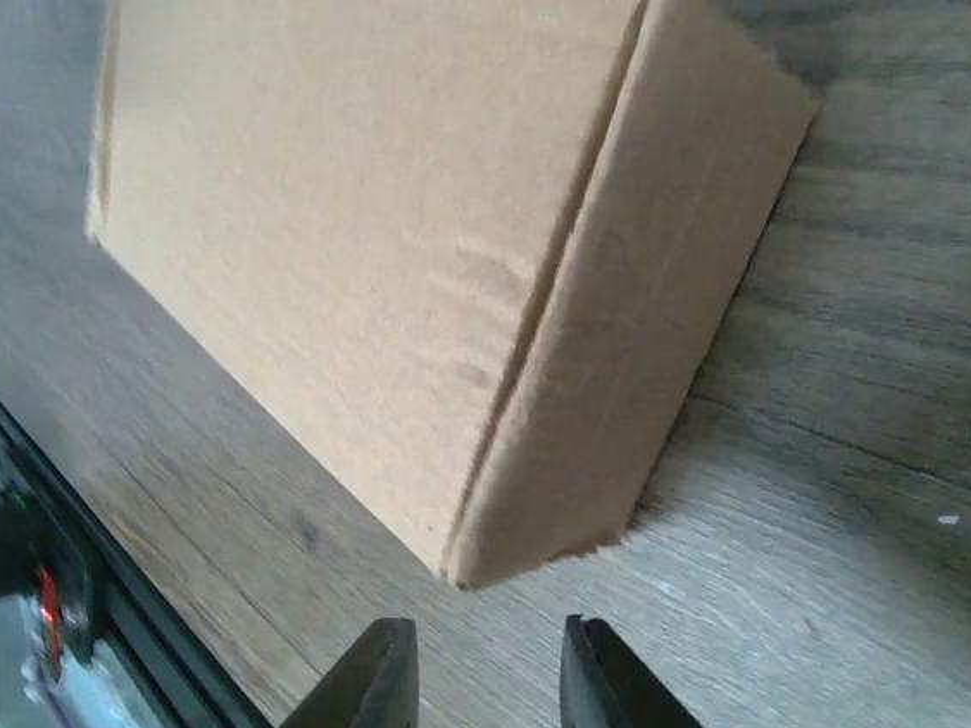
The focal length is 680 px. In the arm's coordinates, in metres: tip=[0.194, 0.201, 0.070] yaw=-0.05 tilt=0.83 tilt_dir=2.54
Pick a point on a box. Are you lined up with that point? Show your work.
Box: at (456, 228)
Spot straight below the gripper: (683, 573)
Gap right in the picture: about -0.011 m
Gap up in the picture: about 0.063 m
Picture right, in the arm's axes = (cos(yaw), sin(yaw)) = (cos(-0.05), sin(-0.05)) = (0.999, -0.050)
Picture up, in the arm's axes = (-sin(yaw), cos(yaw)) = (0.050, 0.999)
Move = gap right * picture right + gap up * picture up = -0.011 * (0.999, -0.050) + 0.063 * (0.050, 0.999) = (-0.008, 0.063) m
Target = tip + move = (0.194, 0.201) + (-0.008, 0.063) = (0.186, 0.264) m
Length of the move = sqrt((-0.008)^2 + 0.063^2) = 0.064 m
Lined up (within 0.02 m)? 0.064 >= 0.02, so no
